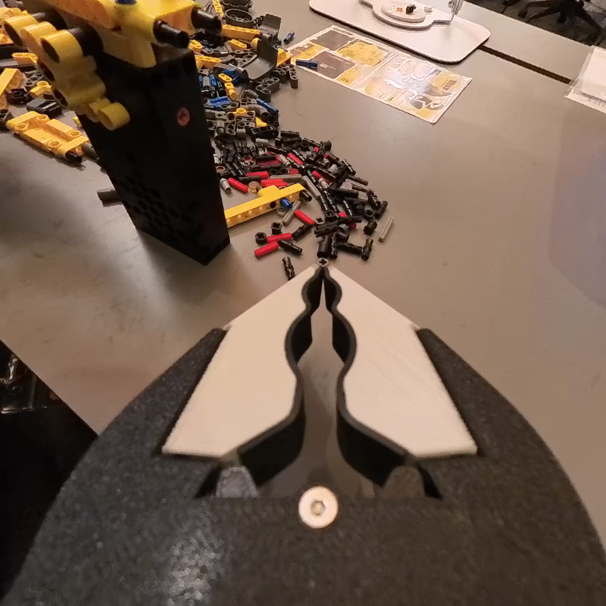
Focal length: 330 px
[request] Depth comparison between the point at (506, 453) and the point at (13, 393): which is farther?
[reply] In terms of distance to the camera, between the point at (506, 453) and the point at (13, 393) the larger belongs to the point at (13, 393).
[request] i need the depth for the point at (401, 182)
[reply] The point at (401, 182) has a depth from the camera of 25.7 centimetres.
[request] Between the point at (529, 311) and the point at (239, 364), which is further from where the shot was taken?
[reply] Between the point at (239, 364) and the point at (529, 311), the greater distance from the camera belongs to the point at (529, 311).
